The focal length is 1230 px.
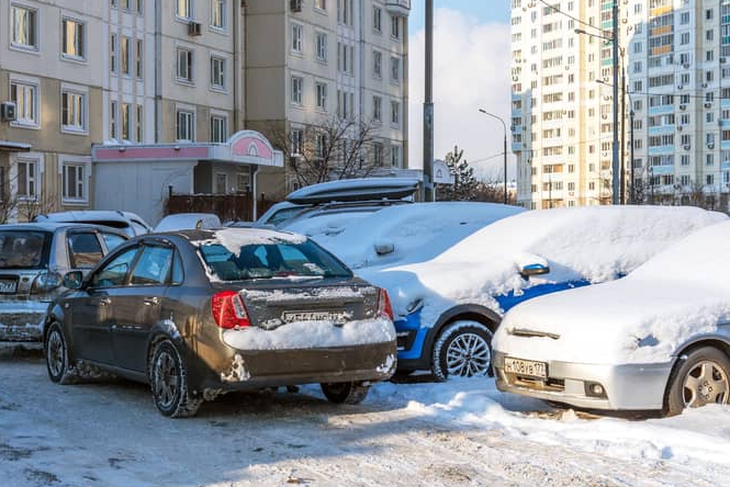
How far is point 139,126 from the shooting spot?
4931 cm

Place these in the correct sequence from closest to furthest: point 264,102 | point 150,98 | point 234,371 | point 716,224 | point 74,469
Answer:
1. point 74,469
2. point 234,371
3. point 716,224
4. point 150,98
5. point 264,102

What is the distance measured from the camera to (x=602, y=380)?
29.7 ft

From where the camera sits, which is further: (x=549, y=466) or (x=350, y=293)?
(x=350, y=293)

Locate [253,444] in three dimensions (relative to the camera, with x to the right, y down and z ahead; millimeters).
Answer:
(-768, 1382, 8447)

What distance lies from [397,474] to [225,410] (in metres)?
2.84

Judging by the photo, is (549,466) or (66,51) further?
(66,51)

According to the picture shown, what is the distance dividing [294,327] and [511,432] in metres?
1.79

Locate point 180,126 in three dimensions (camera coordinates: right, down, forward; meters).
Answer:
(-7.83, -4.96, 52.09)

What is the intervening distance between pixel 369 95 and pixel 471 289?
5795cm

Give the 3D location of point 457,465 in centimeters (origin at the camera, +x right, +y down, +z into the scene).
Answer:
(58, 139, 774)

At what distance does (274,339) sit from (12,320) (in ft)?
18.8

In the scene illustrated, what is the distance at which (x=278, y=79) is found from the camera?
58382mm

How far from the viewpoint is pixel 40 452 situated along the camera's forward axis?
26.8 feet

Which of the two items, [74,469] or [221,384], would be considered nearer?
[74,469]

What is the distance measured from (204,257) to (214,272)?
0.75ft

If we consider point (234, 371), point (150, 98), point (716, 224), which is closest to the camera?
point (234, 371)

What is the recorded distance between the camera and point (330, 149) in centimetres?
5523

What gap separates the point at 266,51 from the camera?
58699mm

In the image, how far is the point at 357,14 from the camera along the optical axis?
67.8 m

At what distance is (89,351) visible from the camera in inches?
442

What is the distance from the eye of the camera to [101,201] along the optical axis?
45.8 meters

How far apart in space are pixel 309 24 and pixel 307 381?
5339 centimetres
